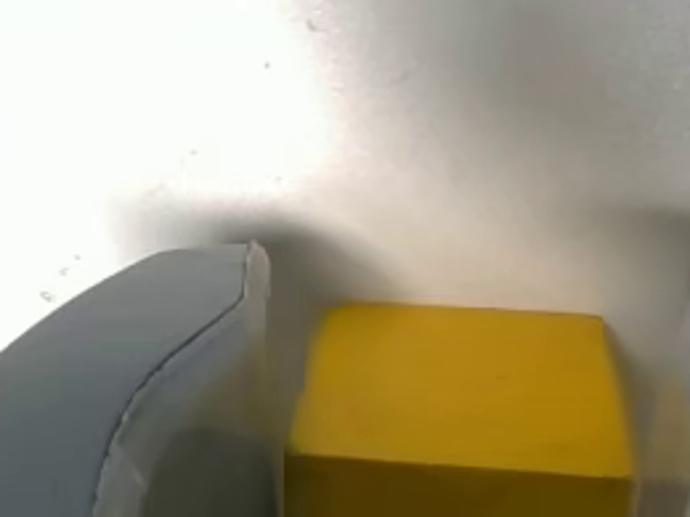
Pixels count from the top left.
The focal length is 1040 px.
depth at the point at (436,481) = 119 millimetres
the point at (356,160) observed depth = 146 millimetres
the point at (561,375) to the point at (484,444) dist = 20 millimetres
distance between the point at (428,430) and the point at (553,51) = 51 millimetres
